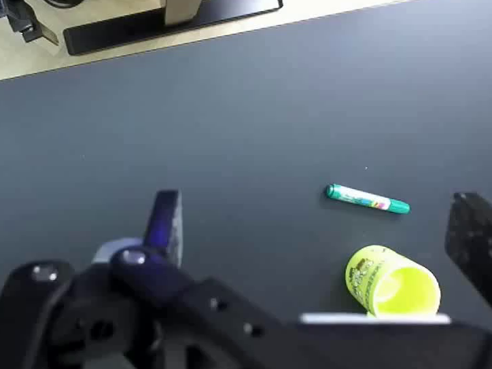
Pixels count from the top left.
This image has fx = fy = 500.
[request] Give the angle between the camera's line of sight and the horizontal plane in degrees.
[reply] 77°
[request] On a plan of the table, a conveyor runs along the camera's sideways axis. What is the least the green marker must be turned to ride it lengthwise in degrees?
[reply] 15°
